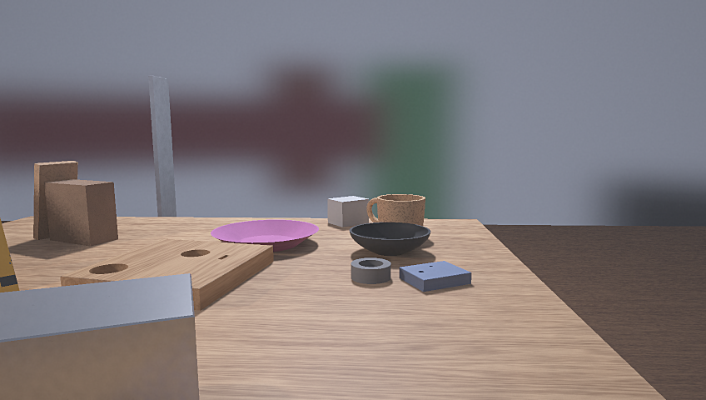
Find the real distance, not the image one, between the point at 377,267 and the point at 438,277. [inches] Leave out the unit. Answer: 3
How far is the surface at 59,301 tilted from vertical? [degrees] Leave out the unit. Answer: 90
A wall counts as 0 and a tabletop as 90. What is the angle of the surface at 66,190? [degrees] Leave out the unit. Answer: 0
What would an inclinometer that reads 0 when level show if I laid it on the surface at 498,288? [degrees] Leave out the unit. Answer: 0
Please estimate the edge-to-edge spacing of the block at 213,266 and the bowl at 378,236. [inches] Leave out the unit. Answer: 5
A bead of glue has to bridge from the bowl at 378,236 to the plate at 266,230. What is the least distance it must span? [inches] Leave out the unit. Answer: 2
